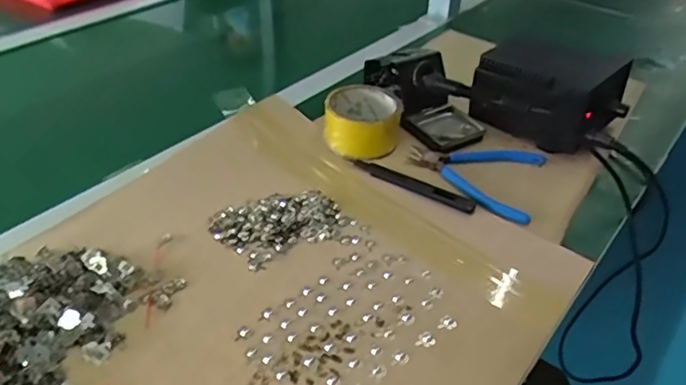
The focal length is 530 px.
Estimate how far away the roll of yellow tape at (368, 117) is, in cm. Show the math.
Opposite edges: (323, 121), (400, 121)
Real size across the view: about 8.8 cm
Size in the image = 400 - 323 = 77 px
Depth = focal length * real size / size in the image = 530 * 8.8 / 77 = 60.6 cm
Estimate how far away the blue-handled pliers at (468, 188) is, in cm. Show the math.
Opposite edges: (411, 146), (530, 221)
Real size across the view: about 15.0 cm
Size in the image = sqrt((530 - 411)^2 + (221 - 146)^2) = 141 px
Depth = focal length * real size / size in the image = 530 * 15.0 / 141 = 56.4 cm
